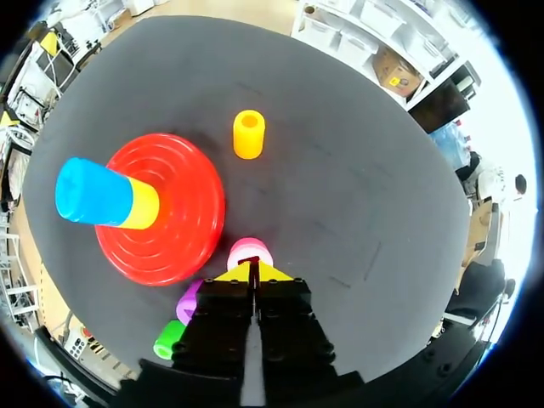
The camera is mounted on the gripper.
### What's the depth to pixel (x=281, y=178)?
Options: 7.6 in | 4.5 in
7.6 in

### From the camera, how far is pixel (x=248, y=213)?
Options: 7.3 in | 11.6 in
7.3 in

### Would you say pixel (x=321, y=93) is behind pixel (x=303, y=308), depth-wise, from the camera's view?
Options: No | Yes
Yes

